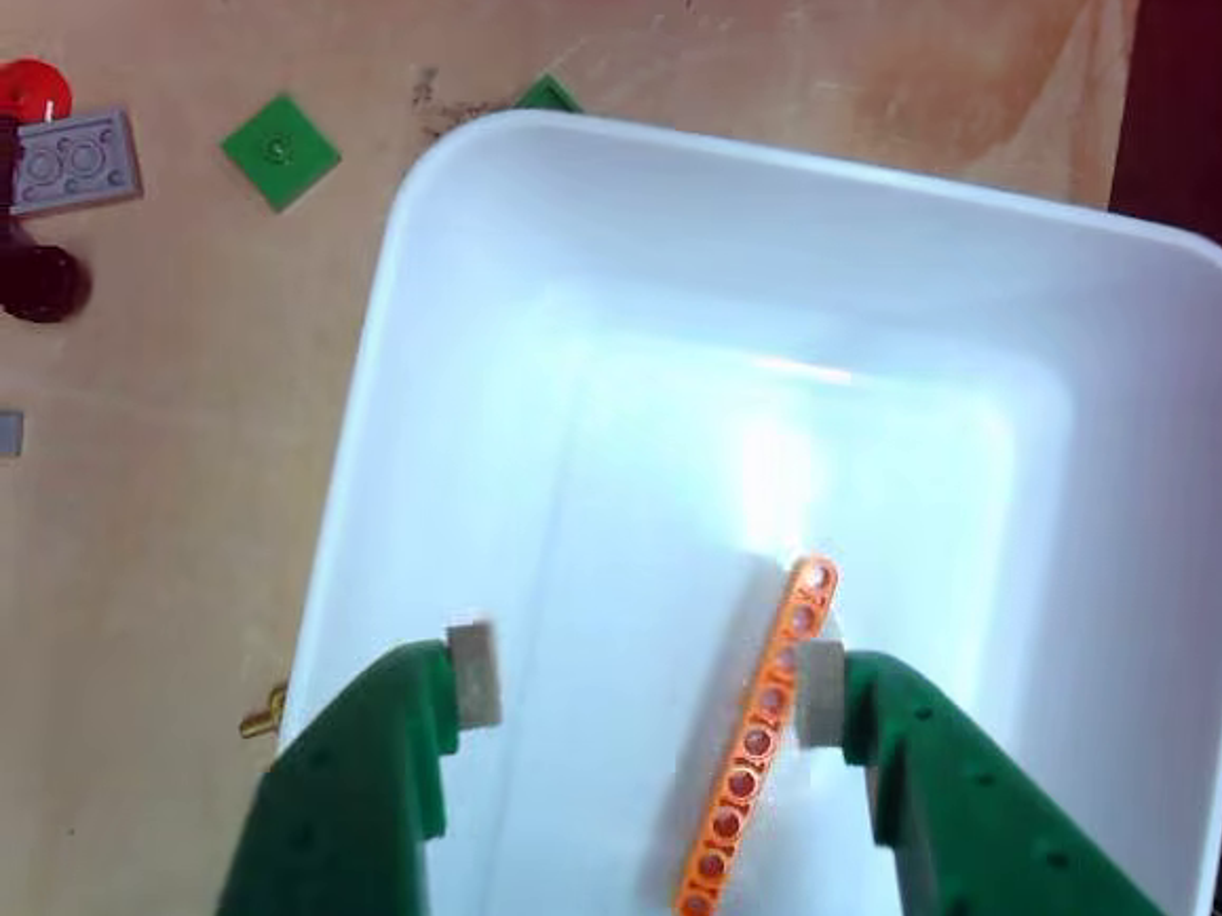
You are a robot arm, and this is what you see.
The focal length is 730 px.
**If only the right half of the picture were blacked out, would the grey stud plate near column 79, row 163 be mostly blacked out too?
A. no
B. yes**
A.

**If you were moving the grey stud plate near column 79, row 163 instead, would you move it right or left, as the camera sees it, to put it dead centre?
A. right
B. left**
A.

